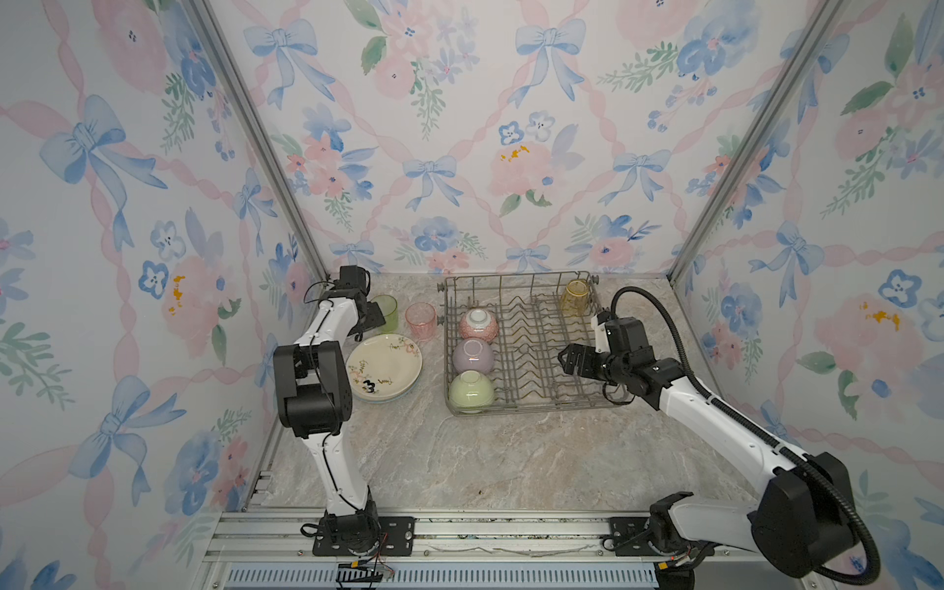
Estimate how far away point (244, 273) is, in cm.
85.2
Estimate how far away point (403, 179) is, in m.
1.002
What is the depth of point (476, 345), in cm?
96.5
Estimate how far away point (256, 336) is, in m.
0.897
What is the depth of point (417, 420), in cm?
91.4
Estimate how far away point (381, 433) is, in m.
0.893
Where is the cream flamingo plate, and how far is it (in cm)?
(377, 366), 97.9 cm
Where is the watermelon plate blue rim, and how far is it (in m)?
(396, 399), 0.915 m
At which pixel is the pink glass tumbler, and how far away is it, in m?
(420, 316), 1.039 m
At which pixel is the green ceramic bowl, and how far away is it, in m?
(471, 391), 0.887 m
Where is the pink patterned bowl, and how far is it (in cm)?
(476, 323), 103.6 cm
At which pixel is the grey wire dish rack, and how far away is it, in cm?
(535, 313), 113.8 cm
